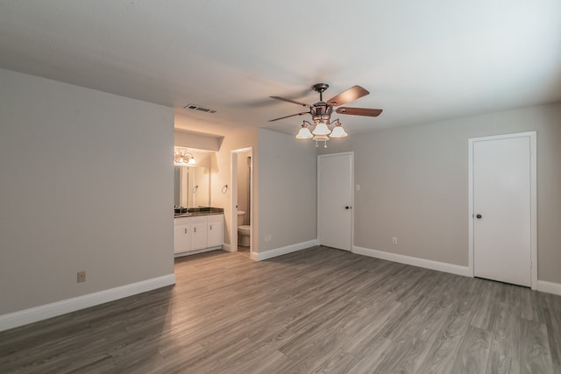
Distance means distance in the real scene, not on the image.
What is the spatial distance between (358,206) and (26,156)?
16.4ft

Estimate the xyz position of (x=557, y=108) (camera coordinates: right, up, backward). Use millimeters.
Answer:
(3615, 1028, -3293)

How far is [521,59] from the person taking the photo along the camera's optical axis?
7.27 ft

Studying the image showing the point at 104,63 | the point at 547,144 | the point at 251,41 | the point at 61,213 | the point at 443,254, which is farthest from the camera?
the point at 443,254

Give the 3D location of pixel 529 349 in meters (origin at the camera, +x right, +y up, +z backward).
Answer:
(2.14, -1.39, -2.17)

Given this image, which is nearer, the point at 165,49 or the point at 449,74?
the point at 165,49

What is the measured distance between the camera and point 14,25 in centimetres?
178

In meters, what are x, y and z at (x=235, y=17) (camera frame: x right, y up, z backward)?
(-0.30, 1.12, -1.67)

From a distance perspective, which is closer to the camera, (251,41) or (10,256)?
(251,41)

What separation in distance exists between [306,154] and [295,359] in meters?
4.23

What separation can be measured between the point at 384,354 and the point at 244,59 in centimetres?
278

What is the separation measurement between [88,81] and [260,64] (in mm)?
1937

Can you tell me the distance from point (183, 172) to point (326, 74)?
4165mm

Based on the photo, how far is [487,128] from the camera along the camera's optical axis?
3766 mm

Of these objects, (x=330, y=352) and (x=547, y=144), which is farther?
(x=547, y=144)

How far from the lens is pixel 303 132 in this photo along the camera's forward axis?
2793mm

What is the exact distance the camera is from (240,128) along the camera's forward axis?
4.78 m

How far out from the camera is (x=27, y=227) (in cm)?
256

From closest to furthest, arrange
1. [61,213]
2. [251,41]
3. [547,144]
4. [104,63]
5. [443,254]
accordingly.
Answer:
[251,41]
[104,63]
[61,213]
[547,144]
[443,254]

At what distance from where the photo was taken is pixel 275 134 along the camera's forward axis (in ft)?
16.5

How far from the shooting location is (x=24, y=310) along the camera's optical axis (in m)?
2.54

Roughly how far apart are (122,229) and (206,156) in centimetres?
296

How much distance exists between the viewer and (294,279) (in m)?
3.76
